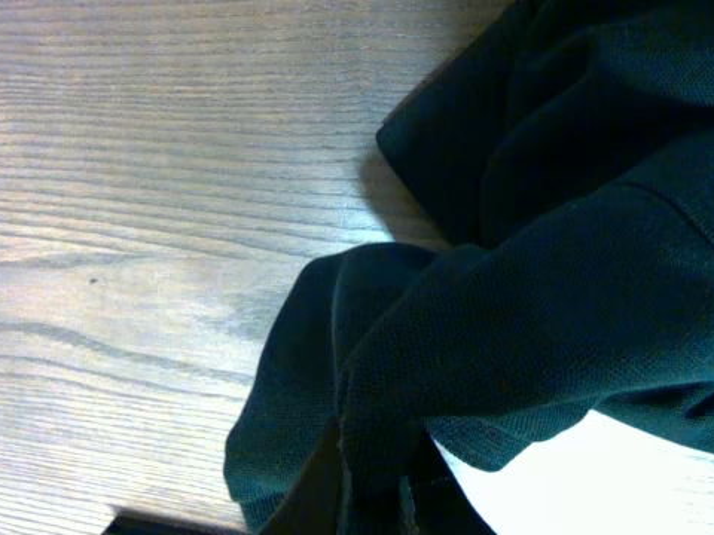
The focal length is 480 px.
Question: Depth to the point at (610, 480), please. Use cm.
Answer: approximately 23.5 cm

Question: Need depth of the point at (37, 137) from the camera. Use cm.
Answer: approximately 24.4 cm

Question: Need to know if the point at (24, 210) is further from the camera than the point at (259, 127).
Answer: yes

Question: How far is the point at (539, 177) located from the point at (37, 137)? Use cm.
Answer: approximately 23.8 cm

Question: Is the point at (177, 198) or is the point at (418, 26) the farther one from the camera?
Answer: the point at (177, 198)

